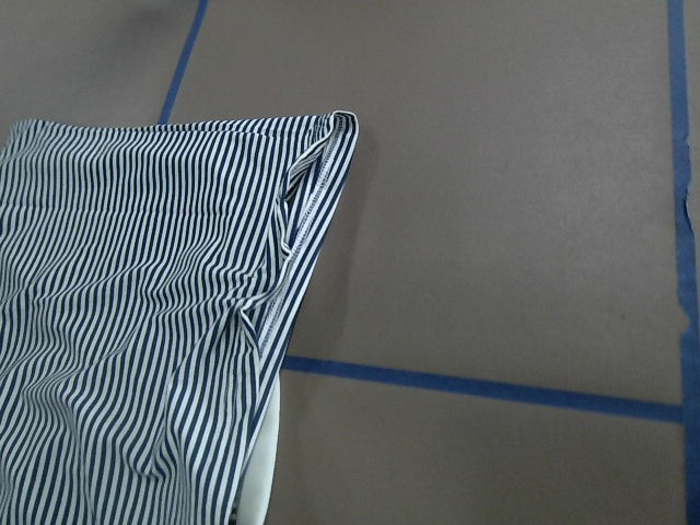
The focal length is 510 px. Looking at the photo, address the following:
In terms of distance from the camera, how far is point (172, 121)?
0.443 m

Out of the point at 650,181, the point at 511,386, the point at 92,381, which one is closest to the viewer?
the point at 511,386

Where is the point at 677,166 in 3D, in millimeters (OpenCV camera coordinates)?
(206, -59, 318)

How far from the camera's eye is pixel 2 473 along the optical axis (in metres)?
0.344

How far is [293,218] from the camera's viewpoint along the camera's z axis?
359mm

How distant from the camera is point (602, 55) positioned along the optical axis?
0.361 m

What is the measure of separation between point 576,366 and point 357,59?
28.8 centimetres

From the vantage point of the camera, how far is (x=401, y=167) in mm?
368

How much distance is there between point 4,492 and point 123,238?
0.629 feet

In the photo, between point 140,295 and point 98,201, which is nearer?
point 140,295

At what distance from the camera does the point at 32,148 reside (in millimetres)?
454

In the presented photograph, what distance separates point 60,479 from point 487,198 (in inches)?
13.35

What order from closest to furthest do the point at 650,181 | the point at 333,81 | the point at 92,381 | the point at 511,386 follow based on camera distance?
the point at 511,386
the point at 650,181
the point at 92,381
the point at 333,81

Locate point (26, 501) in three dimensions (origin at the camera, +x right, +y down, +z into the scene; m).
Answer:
(-0.211, 0.157, 0.327)

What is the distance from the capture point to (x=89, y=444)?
0.320 metres

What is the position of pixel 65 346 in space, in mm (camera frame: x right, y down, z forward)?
(-214, 64, 378)

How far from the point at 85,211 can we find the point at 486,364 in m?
0.342

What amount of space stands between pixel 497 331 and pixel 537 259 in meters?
0.053

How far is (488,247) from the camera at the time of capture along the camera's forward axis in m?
0.329

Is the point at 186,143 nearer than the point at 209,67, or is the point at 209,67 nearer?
the point at 186,143

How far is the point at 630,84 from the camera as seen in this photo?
1.138ft
